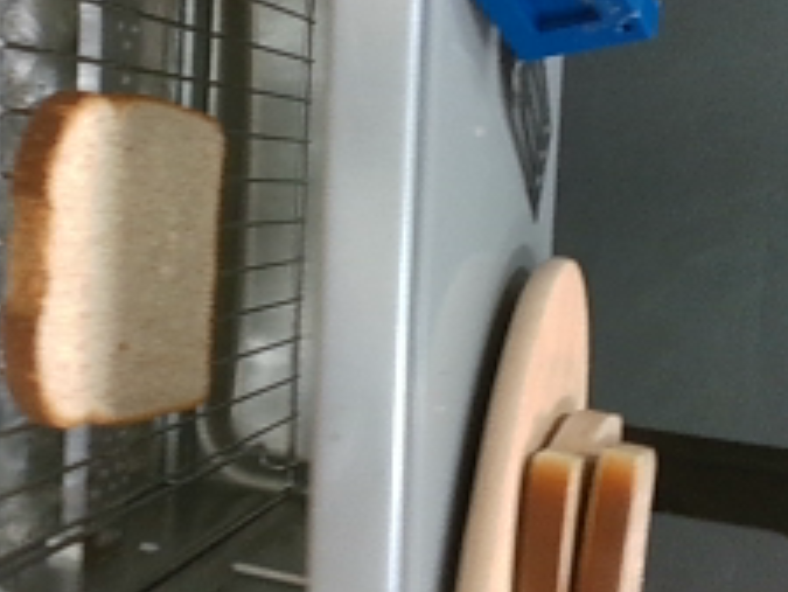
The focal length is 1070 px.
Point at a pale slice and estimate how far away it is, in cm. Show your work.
Pixel: (117, 173)
Edges: (101, 421), (124, 96)
Span in the image = √((124 − 101)² + (421 − 96)²) = 326 px
Real span ≈ 9.8 cm
Depth = focal length × real span / span in the image = 1070 × 9.8 / 326 = 32.2 cm
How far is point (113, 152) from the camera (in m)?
0.322
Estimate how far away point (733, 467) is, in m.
0.410
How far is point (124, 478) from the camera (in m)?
0.438
